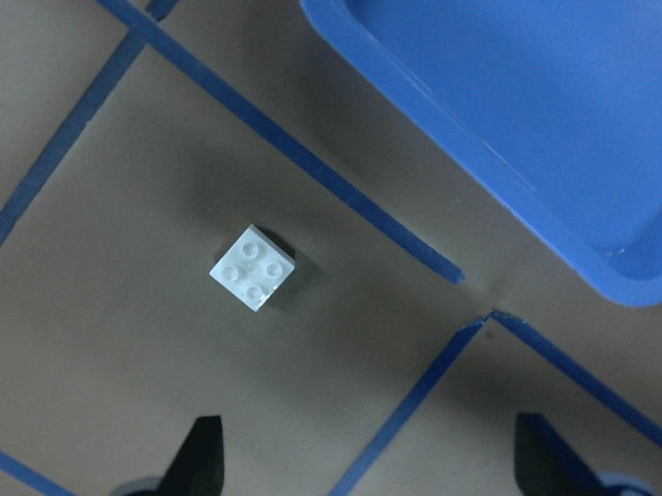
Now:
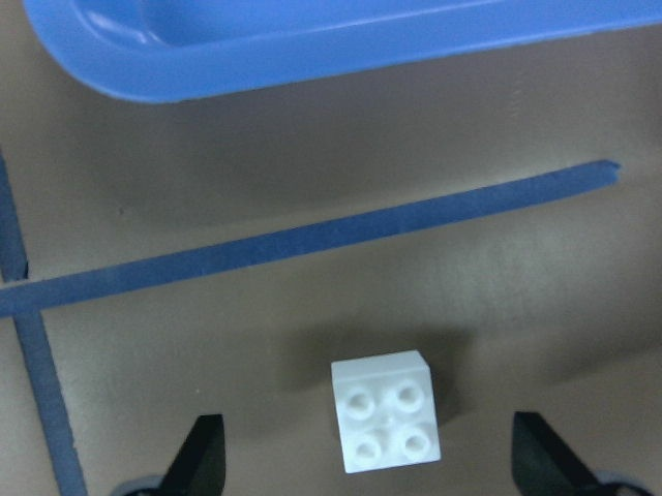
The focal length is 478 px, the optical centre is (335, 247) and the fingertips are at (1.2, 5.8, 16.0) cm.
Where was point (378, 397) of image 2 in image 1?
[259, 256]
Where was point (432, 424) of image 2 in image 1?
[269, 293]
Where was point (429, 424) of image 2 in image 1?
[268, 292]
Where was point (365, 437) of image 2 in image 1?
[234, 266]
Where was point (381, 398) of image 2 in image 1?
[260, 258]
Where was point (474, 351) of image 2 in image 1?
[320, 288]
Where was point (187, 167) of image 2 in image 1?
[288, 64]
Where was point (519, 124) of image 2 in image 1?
[445, 215]
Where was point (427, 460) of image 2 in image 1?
[249, 306]
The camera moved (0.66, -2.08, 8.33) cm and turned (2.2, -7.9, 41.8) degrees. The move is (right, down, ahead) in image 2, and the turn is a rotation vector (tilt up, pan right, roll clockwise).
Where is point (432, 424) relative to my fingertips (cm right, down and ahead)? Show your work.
Match in image 1: (269, 293)
Lens distortion: small
Corrected for the turn = (269, 293) rotated by (-2.2, 7.9, -41.8) degrees = (383, 319)
Shift in y = 319 - 424 = -105 px
Pixels from centre = 319 - 247 = 72 px
Depth = (focal length * move down - pixels from centre * move ahead) / shift = (478 * (-2.08) - 72 * 8.33) / (-105) = (-994.24 - 599.76) / (-105) = -1594 / (-105) = 15.2 cm
Right of the camera = (x - centre x) * depth / focal length = (432 - 335) * 15.2 / 478 = 3.1 cm
Down from the camera = (y - centre y) * depth / focal length = (424 - 247) * 15.2 / 478 = 5.6 cm
Offset = (right, down, depth) - fingertips = (3.1, 5.6, 15.2) - (1.2, 5.8, 16.0) = (1.9, -0.2, -0.8) cm
Would the fingertips close on that exact spot? yes
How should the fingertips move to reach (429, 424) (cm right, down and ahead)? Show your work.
Match in image 1: (268, 292)
Lens distortion: small
Corrected for the turn = (268, 292) rotated by (-2.2, 7.9, -41.8) degrees = (382, 319)
Shift in y = 319 - 424 = -105 px
Pixels from centre = 319 - 247 = 72 px
Depth = (focal length * move down - pixels from centre * move ahead) / shift = (478 * (-2.08) - 72 * 8.33) / (-105) = (-994.24 - 599.76) / (-105) = -1594 / (-105) = 15.2 cm
Right of the camera = (x - centre x) * depth / focal length = (429 - 335) * 15.2 / 478 = 3.0 cm
Down from the camera = (y - centre y) * depth / focal length = (424 - 247) * 15.2 / 478 = 5.6 cm
Offset = (right, down, depth) - fingertips = (3.0, 5.6, 15.2) - (1.2, 5.8, 16.0) = (1.8, -0.2, -0.8) cm
Would the fingertips close on that exact spot? yes
